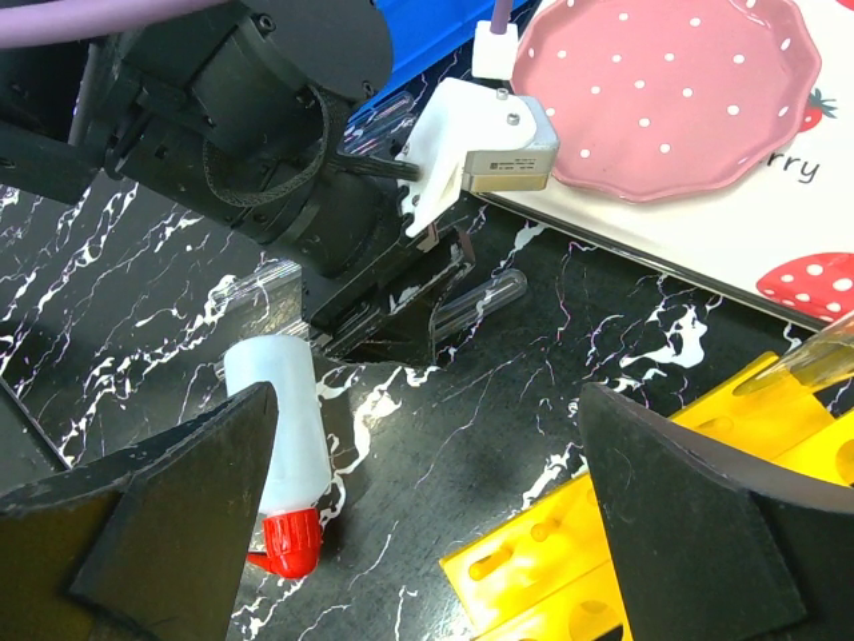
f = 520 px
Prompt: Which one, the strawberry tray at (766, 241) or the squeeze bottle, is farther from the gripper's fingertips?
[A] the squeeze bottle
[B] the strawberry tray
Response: [B]

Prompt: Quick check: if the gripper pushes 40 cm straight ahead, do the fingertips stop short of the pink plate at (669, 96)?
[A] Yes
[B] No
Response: [B]

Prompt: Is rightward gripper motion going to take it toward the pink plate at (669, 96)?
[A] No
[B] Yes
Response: [B]

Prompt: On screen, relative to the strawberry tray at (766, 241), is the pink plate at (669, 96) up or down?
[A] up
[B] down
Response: [A]

